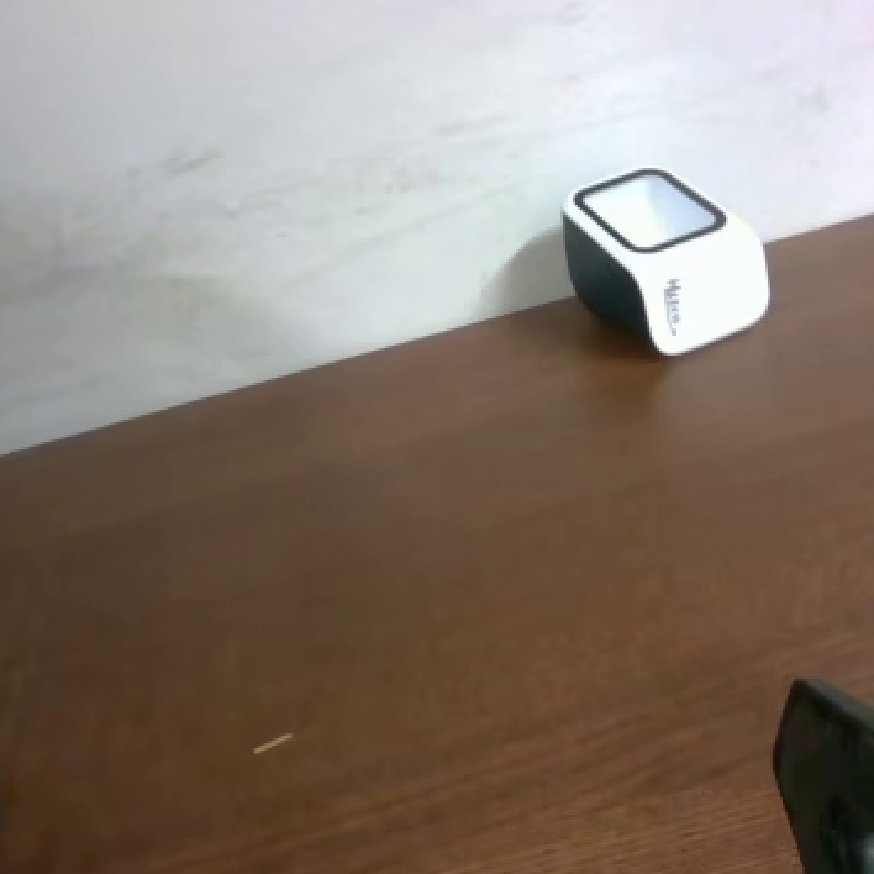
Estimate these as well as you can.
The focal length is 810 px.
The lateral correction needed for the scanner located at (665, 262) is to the right.
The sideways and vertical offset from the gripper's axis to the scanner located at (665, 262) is 16.6 cm right and 4.1 cm down.
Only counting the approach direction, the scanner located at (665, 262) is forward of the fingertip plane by 41.1 cm.
